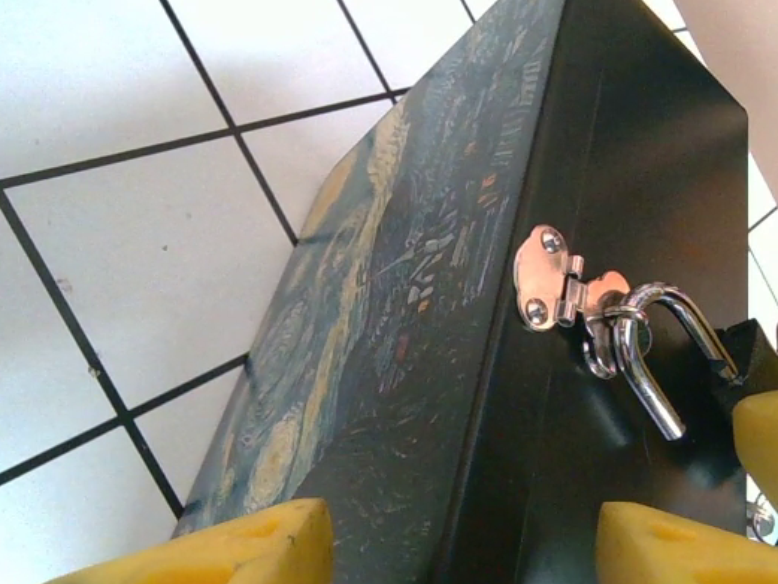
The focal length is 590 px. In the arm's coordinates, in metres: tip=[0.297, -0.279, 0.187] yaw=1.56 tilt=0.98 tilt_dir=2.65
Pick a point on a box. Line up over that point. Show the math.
Box: pixel (429, 326)
Going straight down, the gripper lands at: (464, 529)
Gap right in the image ≈ 0.001 m
Gap up in the image ≈ 0.038 m
Image right, in the arm's axes = (cos(yaw), sin(yaw)) = (cos(1.56), sin(1.56)) = (0.011, 1.000)
Image up, in the arm's axes = (-sin(yaw), cos(yaw)) = (-1.000, 0.011)
Move = gap right * image right + gap up * image up = 0.001 * (0.011, 1.000) + 0.038 * (-1.000, 0.011) = (-0.038, 0.001) m
Goal = tip + move = (0.297, -0.279) + (-0.038, 0.001) = (0.259, -0.278) m
Length of the move = sqrt((-0.038)^2 + 0.001^2) = 0.038 m
Lined up already (within 0.02 m)? 0.038 >= 0.02, so no
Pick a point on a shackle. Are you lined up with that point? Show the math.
Shackle: pixel (648, 390)
Going straight down, the gripper lands at: (464, 529)
Gap right in the image ≈ 0.037 m
Gap up in the image ≈ 0.025 m
Image right, in the arm's axes = (cos(yaw), sin(yaw)) = (cos(1.56), sin(1.56)) = (0.011, 1.000)
Image up, in the arm's axes = (-sin(yaw), cos(yaw)) = (-1.000, 0.011)
Move = gap right * image right + gap up * image up = 0.037 * (0.011, 1.000) + 0.025 * (-1.000, 0.011) = (-0.025, 0.037) m
Goal = tip + move = (0.297, -0.279) + (-0.025, 0.037) = (0.272, -0.242) m
Length of the move = sqrt((-0.025)^2 + 0.037^2) = 0.045 m
Lined up (within 0.02 m)? 0.045 >= 0.02, so no
